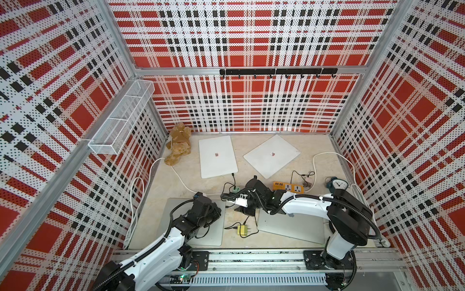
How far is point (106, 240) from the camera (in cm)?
73.5
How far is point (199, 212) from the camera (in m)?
0.652
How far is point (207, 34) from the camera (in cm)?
79.6
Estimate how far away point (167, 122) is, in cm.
120.3
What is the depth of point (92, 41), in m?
0.676
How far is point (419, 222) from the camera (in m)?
0.677
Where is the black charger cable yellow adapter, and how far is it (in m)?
(242, 230), 0.809 m
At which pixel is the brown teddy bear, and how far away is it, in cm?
(179, 144), 97.1 cm
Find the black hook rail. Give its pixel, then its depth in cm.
(286, 72), 90.6 cm
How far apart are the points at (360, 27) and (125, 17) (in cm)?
101.3
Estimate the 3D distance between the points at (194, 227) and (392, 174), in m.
0.876
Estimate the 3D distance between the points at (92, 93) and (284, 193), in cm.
80.4
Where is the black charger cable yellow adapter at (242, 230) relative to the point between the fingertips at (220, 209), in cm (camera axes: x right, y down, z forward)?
10.7, 7.4, -5.5
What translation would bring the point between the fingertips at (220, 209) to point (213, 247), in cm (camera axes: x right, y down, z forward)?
-2.0, 14.1, -7.6
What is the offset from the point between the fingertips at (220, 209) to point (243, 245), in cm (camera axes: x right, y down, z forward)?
11.0, 13.5, -6.9
